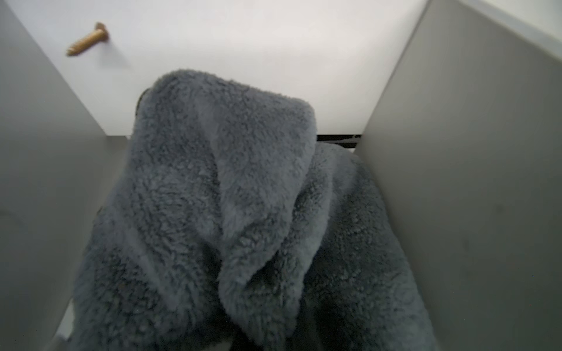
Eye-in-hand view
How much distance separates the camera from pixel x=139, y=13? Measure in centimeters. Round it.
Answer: Roughly 8cm
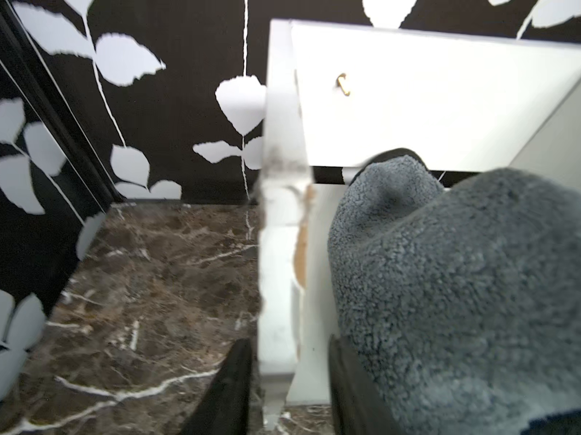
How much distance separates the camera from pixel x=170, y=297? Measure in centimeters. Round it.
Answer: Roughly 40cm
